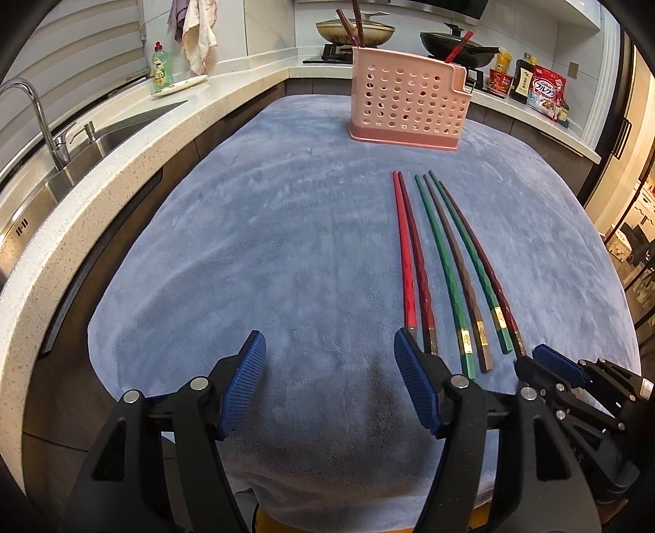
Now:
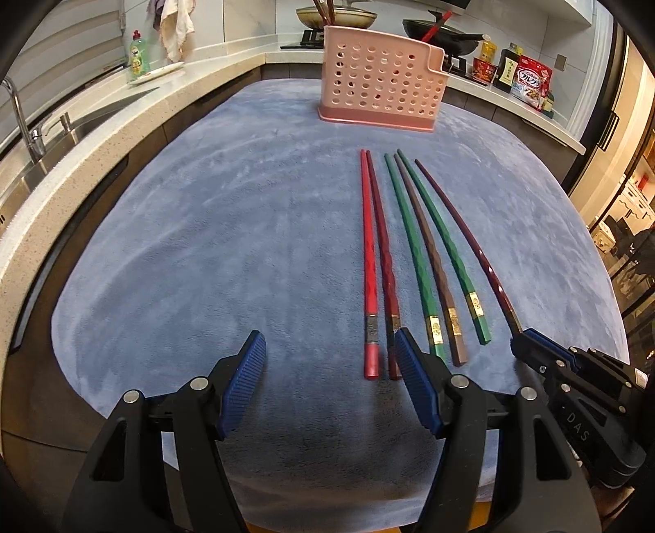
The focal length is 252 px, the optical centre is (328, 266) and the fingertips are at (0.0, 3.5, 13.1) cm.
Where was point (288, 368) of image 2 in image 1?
[338, 376]
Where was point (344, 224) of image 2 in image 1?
[384, 245]
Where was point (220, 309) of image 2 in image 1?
[273, 323]
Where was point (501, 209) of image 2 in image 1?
[522, 226]
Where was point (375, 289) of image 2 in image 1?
[413, 305]
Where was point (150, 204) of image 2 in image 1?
[191, 220]
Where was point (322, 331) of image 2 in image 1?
[368, 343]
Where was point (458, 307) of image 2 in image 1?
[485, 320]
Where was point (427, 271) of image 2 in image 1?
[457, 287]
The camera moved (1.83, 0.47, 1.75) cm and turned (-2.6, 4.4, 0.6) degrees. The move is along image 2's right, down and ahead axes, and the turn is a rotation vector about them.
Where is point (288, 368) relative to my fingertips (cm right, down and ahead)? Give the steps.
Match in image 1: (338, 376)
Lens distortion: too large to triangulate
Depth ≈ 13.2 cm
Right of the camera ≈ -2.2 cm
Down from the camera ≈ 5.7 cm
From the fingertips = (right, down, depth) − fingertips = (-2.2, 5.7, 13.2) − (0.0, 3.5, 13.1) = (-2.2, 2.2, 0.1) cm
If I closed now, would that point be between the fingertips? no
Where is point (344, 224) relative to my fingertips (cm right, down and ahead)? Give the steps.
Match in image 1: (384, 245)
Lens distortion: small
Corrected for the turn = (384, 245) rotated by (2.6, -4.4, -0.6) degrees = (364, 233)
Disparity in x = 364 − 344 = 20 px
Pixels from centre = 364 − 328 = 36 px
Depth = (focal length × move right − pixels from centre × move ahead) ÷ disparity = (252 × 1.83 − 36 × 1.75) ÷ 20 = (461.16 − 63) ÷ 20 = 398.16 ÷ 20 = 19.9 cm
Right of the camera = (x − centre x) × depth ÷ focal length = (344 − 328) × 19.9 ÷ 252 = 1.3 cm
Down from the camera = (y − centre y) × depth ÷ focal length = (224 − 266) × 19.9 ÷ 252 = -3.3 cm
From the fingertips = (right, down, depth) − fingertips = (1.3, -3.3, 19.9) − (0.0, 3.5, 13.1) = (1.3, -6.8, 6.8) cm
If I closed now, would that point be between the fingertips? no
